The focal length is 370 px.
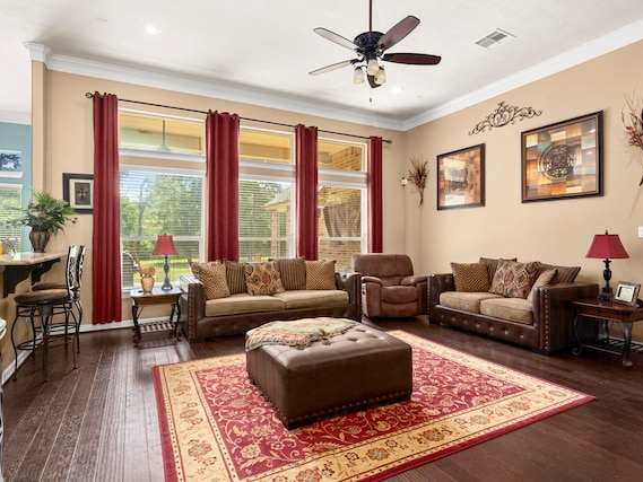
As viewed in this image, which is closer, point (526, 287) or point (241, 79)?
point (526, 287)

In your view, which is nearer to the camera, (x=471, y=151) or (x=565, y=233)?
(x=565, y=233)

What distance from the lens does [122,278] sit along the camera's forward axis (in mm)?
5002

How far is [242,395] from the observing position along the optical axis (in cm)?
283

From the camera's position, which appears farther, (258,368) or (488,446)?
(258,368)

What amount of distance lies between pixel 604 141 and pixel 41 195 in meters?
6.41

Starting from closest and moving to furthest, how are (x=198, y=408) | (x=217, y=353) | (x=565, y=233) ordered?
(x=198, y=408)
(x=217, y=353)
(x=565, y=233)

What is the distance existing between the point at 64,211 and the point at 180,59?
7.64 ft

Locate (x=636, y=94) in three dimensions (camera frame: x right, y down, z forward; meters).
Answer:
(3.40, -1.59, 3.93)

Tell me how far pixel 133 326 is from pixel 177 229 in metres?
1.48

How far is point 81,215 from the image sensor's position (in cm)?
470

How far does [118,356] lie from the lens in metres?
3.77

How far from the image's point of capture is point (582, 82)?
14.5ft

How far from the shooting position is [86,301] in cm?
472

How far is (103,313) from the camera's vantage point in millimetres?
4725

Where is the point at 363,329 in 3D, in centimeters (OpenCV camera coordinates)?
(35, 75, 309)

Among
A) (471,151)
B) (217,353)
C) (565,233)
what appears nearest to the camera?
(217,353)

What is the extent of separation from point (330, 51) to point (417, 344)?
3645 millimetres

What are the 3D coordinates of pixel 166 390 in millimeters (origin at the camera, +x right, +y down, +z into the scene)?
(-1239, 1194, 2943)

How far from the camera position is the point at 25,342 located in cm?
366

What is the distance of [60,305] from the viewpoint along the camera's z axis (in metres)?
3.51

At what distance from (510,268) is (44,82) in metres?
6.24

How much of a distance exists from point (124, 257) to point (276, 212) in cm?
231
